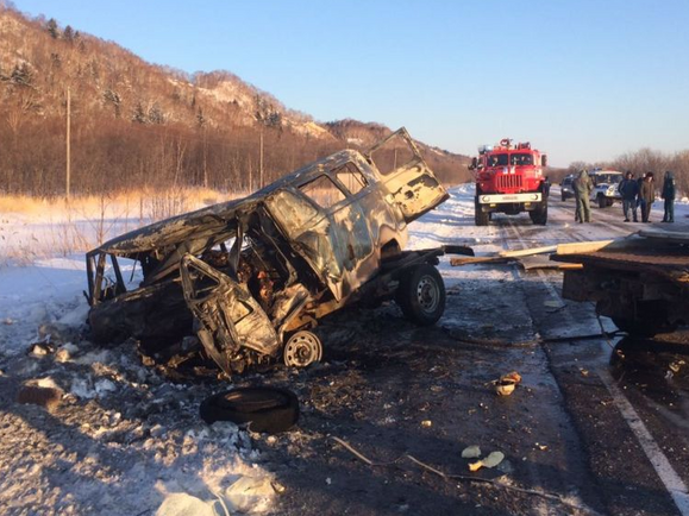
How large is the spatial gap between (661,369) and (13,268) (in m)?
10.4

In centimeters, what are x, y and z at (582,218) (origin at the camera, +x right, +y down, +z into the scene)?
(855, -143, 2188)

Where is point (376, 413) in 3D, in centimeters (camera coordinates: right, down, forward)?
(26, 123, 485)

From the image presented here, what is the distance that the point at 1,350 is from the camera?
21.3ft

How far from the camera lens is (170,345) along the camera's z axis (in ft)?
21.7

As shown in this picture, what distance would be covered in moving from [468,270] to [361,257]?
206 inches

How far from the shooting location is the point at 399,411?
4.87 meters

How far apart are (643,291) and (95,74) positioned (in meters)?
85.2

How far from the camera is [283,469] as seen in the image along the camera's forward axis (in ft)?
12.8

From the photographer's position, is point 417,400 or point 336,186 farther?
point 336,186

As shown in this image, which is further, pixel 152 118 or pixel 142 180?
pixel 152 118

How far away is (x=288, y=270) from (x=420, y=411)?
2212mm

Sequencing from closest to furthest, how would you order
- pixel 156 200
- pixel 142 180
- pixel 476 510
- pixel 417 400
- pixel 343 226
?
pixel 476 510, pixel 417 400, pixel 343 226, pixel 156 200, pixel 142 180

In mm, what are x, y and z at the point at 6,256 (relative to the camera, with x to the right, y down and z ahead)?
(-6613, -36, 11970)

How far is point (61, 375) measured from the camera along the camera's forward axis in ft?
18.7

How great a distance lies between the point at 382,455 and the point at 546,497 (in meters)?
1.09

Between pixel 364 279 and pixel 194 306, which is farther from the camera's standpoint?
pixel 364 279

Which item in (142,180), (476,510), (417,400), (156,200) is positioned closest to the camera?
(476,510)

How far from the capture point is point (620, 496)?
3393 mm

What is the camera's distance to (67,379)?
18.2ft

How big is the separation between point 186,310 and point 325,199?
208 cm

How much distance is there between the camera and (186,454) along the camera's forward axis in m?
4.09

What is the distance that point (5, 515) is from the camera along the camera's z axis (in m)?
3.42
